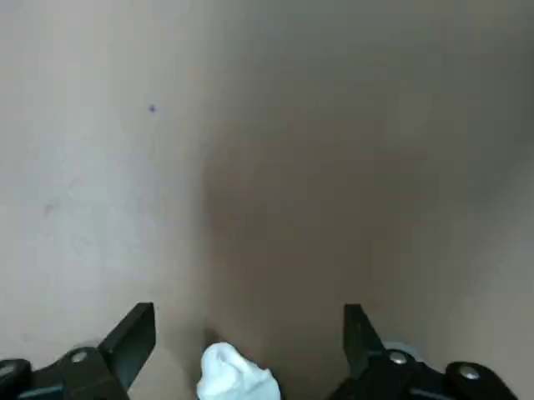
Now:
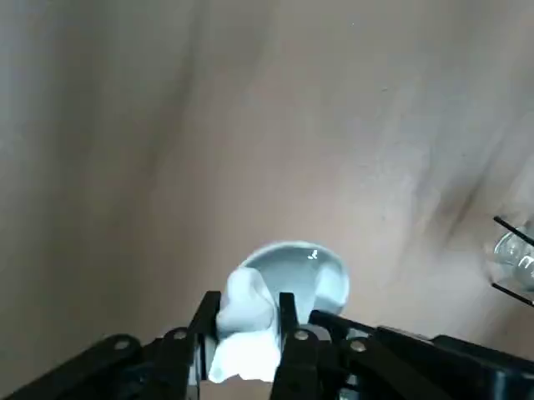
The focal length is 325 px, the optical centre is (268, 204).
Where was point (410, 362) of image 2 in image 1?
on the gripper
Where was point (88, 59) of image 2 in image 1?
[264, 275]
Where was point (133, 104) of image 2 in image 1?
[319, 319]
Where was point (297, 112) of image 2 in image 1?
out of view
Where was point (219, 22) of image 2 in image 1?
[434, 201]
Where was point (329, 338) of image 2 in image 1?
on the gripper
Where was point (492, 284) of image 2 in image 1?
out of view
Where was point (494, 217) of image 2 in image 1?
out of view
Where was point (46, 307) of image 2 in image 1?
out of view
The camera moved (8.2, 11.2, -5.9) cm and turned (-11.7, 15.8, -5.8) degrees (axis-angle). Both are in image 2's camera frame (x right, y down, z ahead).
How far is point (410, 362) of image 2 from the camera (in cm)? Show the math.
In image 1: it moves with the camera, so can't triangulate
Estimated depth ≈ 15.6 cm
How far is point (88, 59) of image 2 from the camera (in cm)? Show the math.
In image 1: (264, 275)
Lens distortion: small
With the camera's turn undone = (264, 275) rotated by (11.7, -15.8, 5.8) degrees = (169, 203)
Parallax in y = 203 − 59 = 144 px
Pixels from centre = 203 − 204 = -1 px
Depth = (focal length × move down − pixels from centre × move ahead) / parallax = (325 × 11.2 − (-1) × (-5.9)) / 144 = (3640 − 5.9) / 144 = 3634.1 / 144 = 25.2 cm
